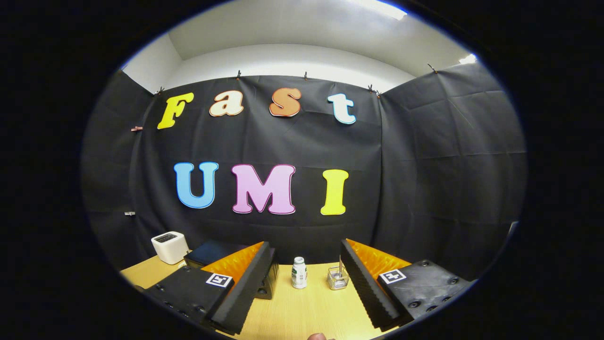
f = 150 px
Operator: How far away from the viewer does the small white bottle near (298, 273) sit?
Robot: About 19.9 inches.
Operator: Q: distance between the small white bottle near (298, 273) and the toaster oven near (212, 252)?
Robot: I'd say 14.0 inches.
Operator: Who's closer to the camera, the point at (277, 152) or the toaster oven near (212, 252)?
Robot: Closer: the toaster oven near (212, 252)
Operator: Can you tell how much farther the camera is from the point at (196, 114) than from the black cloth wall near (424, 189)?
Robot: Estimated 4.1 inches.
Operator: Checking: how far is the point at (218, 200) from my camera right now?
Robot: About 32.3 inches.
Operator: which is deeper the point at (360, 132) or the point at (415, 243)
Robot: The point at (360, 132) is the farther one.
